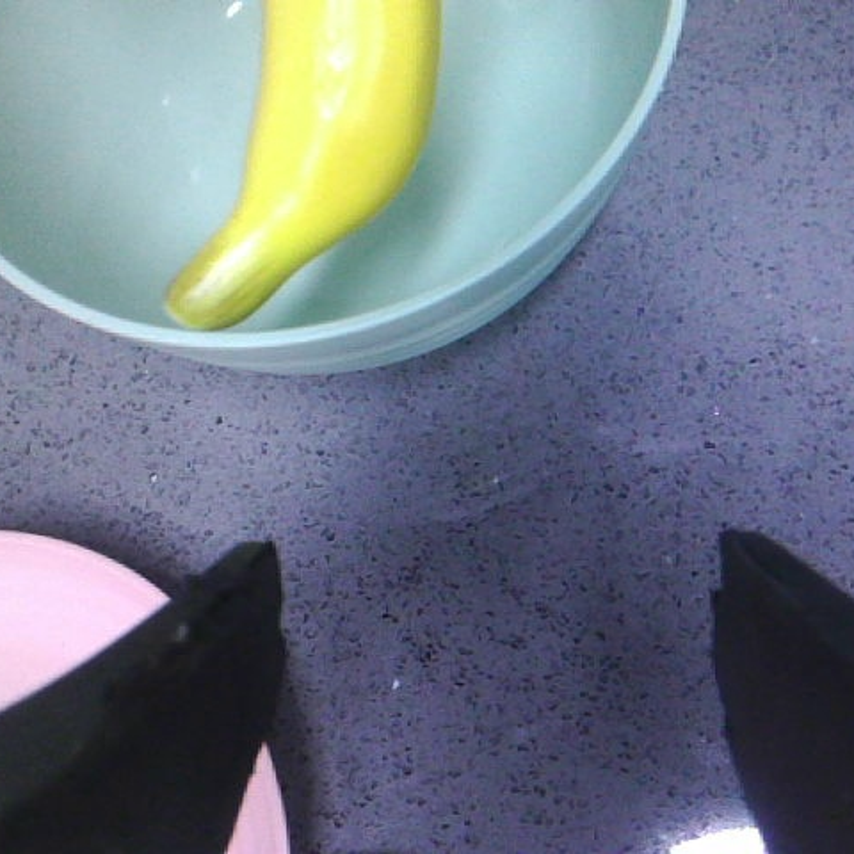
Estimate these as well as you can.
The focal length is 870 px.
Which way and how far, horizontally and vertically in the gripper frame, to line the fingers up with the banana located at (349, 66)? Move the gripper 3.1 centimetres to the left and 7.1 centimetres up.
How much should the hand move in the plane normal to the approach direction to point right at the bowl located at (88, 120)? To center the bowl located at (88, 120) on the tool axis, the gripper moves 11.4 centimetres to the left and 5.6 centimetres up.
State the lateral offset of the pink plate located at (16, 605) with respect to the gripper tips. That's 13.4 centimetres to the left.
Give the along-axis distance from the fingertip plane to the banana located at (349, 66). Roughly 12.2 centimetres ahead of the tips.
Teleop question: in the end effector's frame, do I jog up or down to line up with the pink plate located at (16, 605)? You'd move down.
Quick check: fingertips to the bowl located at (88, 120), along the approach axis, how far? Looks like 17.3 centimetres.
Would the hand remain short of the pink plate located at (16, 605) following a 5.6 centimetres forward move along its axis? yep
